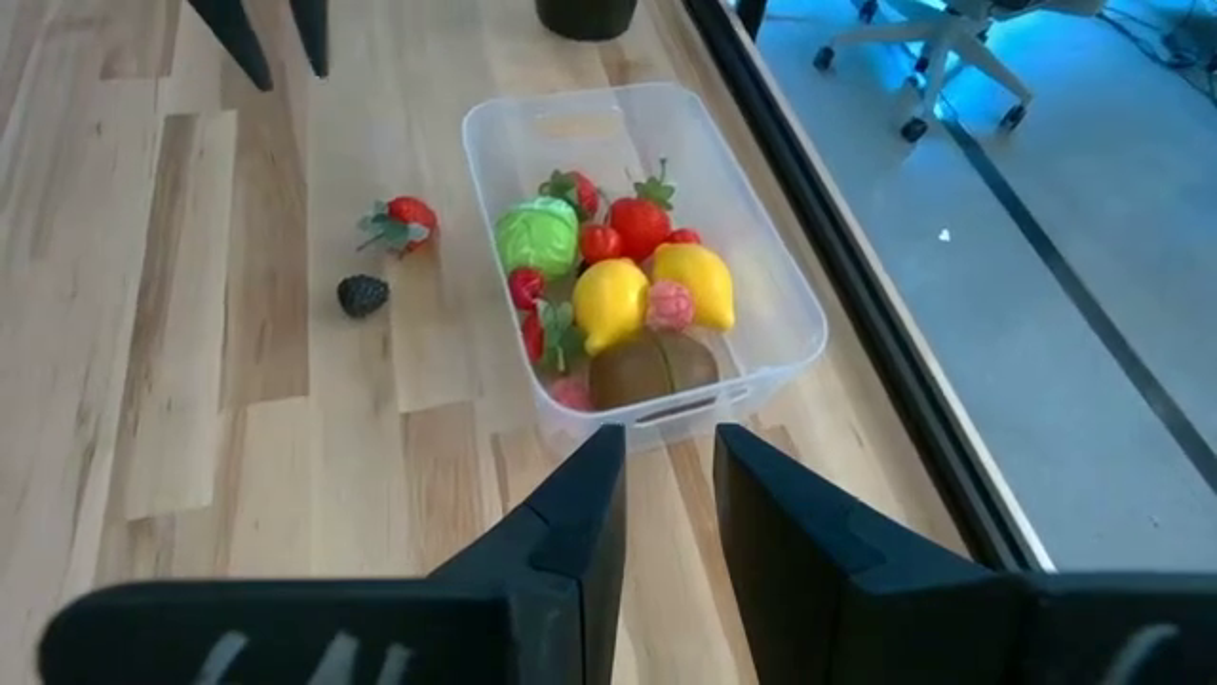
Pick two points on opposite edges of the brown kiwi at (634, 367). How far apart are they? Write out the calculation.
True size ≈ 6.4 cm
Opposite edges: (590, 380), (707, 348)
Apparent size = sqrt((707 - 590)^2 + (380 - 348)^2) = 121 px
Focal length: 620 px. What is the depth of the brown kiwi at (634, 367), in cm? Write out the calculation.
Distance from the camera = focal length * true size / apparent size = 620 * 6.4 / 121 = 32.8 cm
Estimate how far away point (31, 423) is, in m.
0.295
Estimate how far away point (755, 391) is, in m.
0.304
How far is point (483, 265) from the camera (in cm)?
37.4
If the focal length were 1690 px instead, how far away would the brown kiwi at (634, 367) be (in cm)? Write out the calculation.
Distance from the camera = focal length * true size / apparent size = 1690 * 6.4 / 121 = 89.4 cm
